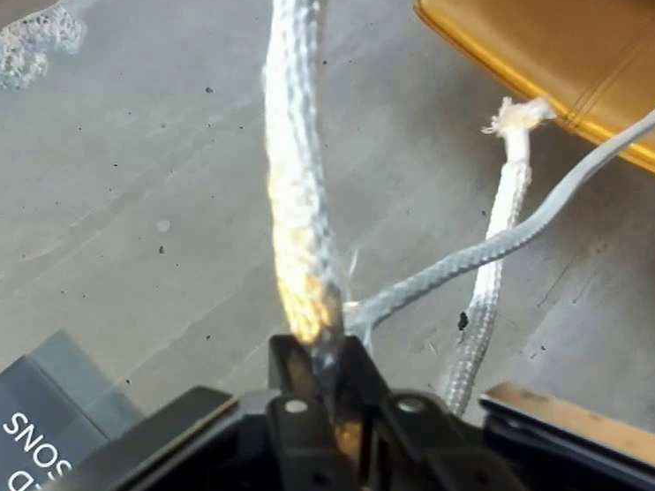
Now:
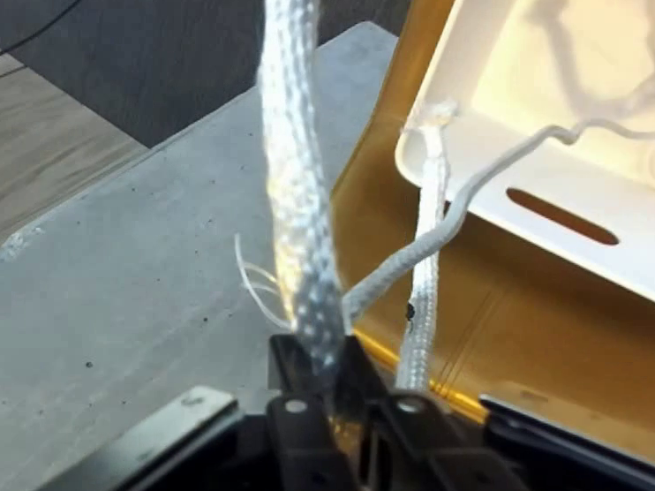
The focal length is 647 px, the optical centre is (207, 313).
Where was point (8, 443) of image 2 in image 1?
[133, 149]
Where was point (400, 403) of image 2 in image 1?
on the gripper
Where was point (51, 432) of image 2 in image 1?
[172, 145]
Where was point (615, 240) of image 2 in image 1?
out of view
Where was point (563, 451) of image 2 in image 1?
on the gripper
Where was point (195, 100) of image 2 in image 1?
out of view
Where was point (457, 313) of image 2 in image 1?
[603, 44]
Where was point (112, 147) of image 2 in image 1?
out of view
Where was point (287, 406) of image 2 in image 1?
on the gripper
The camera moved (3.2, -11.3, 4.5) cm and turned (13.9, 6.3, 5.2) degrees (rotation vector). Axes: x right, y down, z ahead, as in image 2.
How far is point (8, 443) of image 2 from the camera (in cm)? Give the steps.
Match in image 1: (133, 149)
Lens distortion: small
With the camera's turn undone = (133, 149) rotated by (-13.9, -6.3, -5.2) degrees = (55, 318)
Shift in y = 318 − 443 = -125 px
Pixels from centre = 318 − 313 = 5 px
Depth = (focal length × move down − pixels from centre × move ahead) / shift = (647 × (-11.3) − 5 × 4.5) / (-125) = (-7311.1 − 22.5) / (-125) = -7333.6 / (-125) = 58.7 cm
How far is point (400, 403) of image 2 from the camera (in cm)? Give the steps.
Match in image 1: it moves with the camera, so can't triangulate
Estimated depth ≈ 13.1 cm
